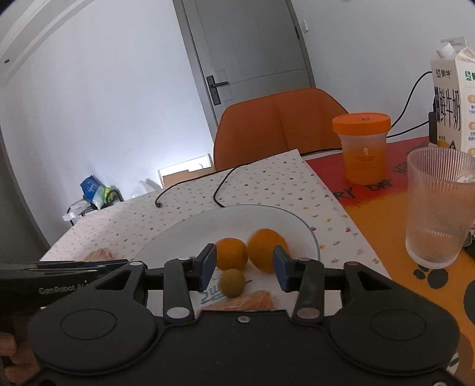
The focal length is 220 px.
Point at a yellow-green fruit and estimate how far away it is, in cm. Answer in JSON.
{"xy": [231, 280], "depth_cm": 19.4}
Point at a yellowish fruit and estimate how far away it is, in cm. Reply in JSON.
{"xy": [261, 244], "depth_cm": 19.0}
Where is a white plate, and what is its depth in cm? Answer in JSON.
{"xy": [183, 240], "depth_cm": 27.7}
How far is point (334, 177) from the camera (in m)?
0.390
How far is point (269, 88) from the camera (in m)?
1.556
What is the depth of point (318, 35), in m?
1.111
